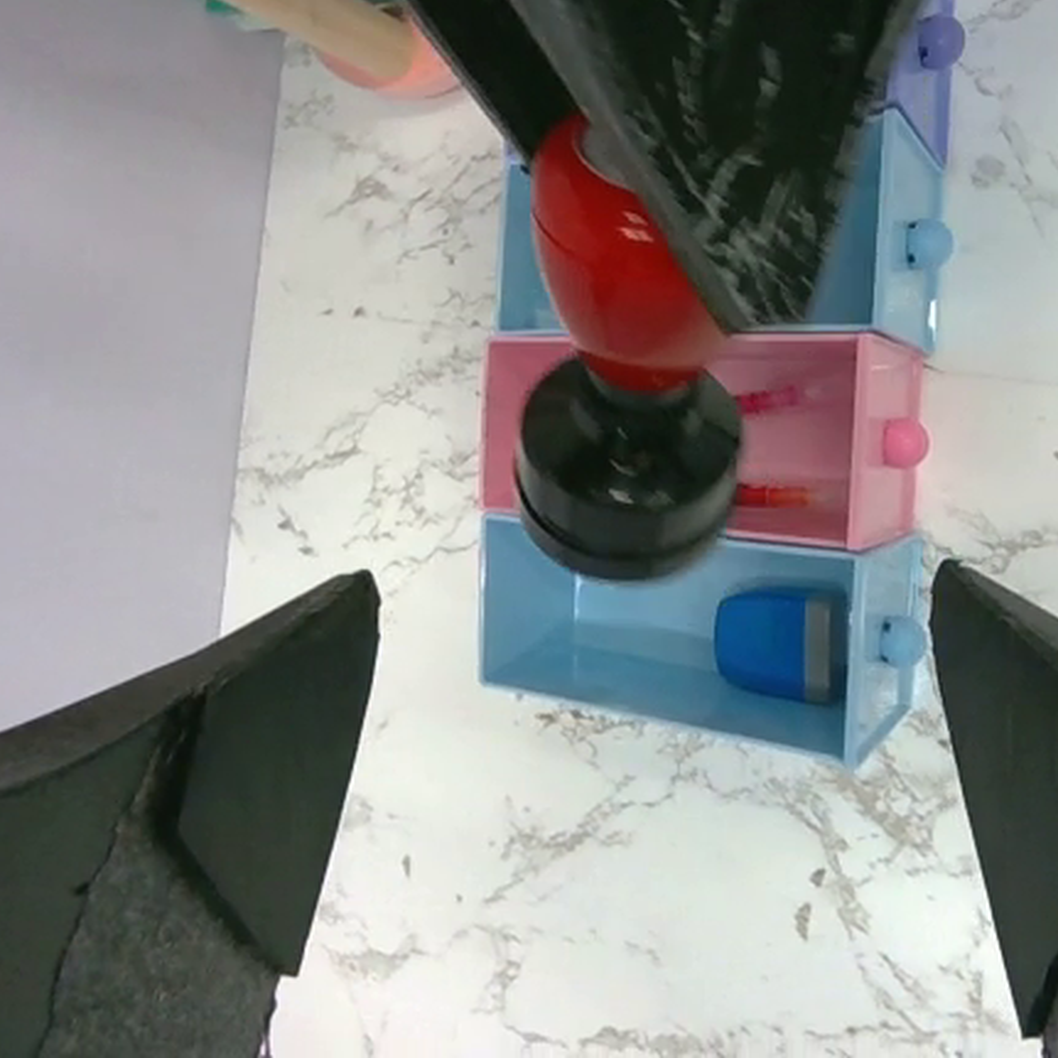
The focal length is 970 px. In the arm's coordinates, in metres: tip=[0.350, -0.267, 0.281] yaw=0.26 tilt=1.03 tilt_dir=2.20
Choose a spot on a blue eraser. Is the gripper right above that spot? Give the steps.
Blue eraser: pixel (781, 639)
Where the gripper would land: (1008, 545)
Gap right in the image: about -0.084 m
Gap up in the image: about -0.038 m
Image right, in the arm's axes = (cos(yaw), sin(yaw)) = (cos(0.26), sin(0.26)) = (0.966, 0.257)
Image up, in the arm's axes = (-sin(yaw), cos(yaw)) = (-0.257, 0.966)
Move = gap right * image right + gap up * image up = -0.084 * (0.966, 0.257) + (-0.038) * (-0.257, 0.966) = (-0.071, -0.058) m
Target = tip + move = (0.350, -0.267) + (-0.071, -0.058) = (0.279, -0.325) m
Distance to move = sqrt((-0.071)^2 + (-0.058)^2) = 0.092 m
Lined up (within 0.02 m)? 0.092 >= 0.02, so no
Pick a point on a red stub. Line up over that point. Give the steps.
Red stub: pixel (629, 308)
Where the gripper would land: (1008, 545)
Gap right in the image: about 0.009 m, ignoring height (the point only appears left of the landing spot because of the viewpoint)
Gap up in the image: about 0.039 m
Image right, in the arm's axes = (cos(yaw), sin(yaw)) = (cos(0.26), sin(0.26)) = (0.966, 0.257)
Image up, in the arm's axes = (-sin(yaw), cos(yaw)) = (-0.257, 0.966)
Move = gap right * image right + gap up * image up = 0.009 * (0.966, 0.257) + 0.039 * (-0.257, 0.966) = (-0.001, 0.040) m
Target = tip + move = (0.350, -0.267) + (-0.001, 0.040) = (0.349, -0.227) m
Distance to move = sqrt((-0.001)^2 + 0.040^2) = 0.040 m
Already lined up (within 0.02 m)? 0.040 >= 0.02, so no
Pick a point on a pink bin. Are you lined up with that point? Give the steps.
Pink bin: pixel (813, 408)
Where the gripper would land: (1008, 545)
Gap right in the image: about -0.076 m
Gap up in the image: about 0.057 m
Image right, in the arm's axes = (cos(yaw), sin(yaw)) = (cos(0.26), sin(0.26)) = (0.966, 0.257)
Image up, in the arm's axes = (-sin(yaw), cos(yaw)) = (-0.257, 0.966)
Move = gap right * image right + gap up * image up = -0.076 * (0.966, 0.257) + 0.057 * (-0.257, 0.966) = (-0.088, 0.036) m
Target = tip + move = (0.350, -0.267) + (-0.088, 0.036) = (0.262, -0.231) m
Distance to move = sqrt((-0.088)^2 + 0.036^2) = 0.095 m
Lined up (within 0.02 m)? 0.095 >= 0.02, so no
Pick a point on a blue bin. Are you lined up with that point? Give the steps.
Blue bin: pixel (612, 646)
Where the gripper would land: (1008, 545)
Gap right in the image: about -0.180 m
Gap up in the image: about -0.049 m
Image right, in the arm's axes = (cos(yaw), sin(yaw)) = (cos(0.26), sin(0.26)) = (0.966, 0.257)
Image up, in the arm's axes = (-sin(yaw), cos(yaw)) = (-0.257, 0.966)
Move = gap right * image right + gap up * image up = -0.180 * (0.966, 0.257) + (-0.049) * (-0.257, 0.966) = (-0.161, -0.094) m
Target = tip + move = (0.350, -0.267) + (-0.161, -0.094) = (0.189, -0.361) m
Distance to move = sqrt((-0.161)^2 + (-0.094)^2) = 0.186 m
Lined up (within 0.02 m)? 0.186 >= 0.02, so no
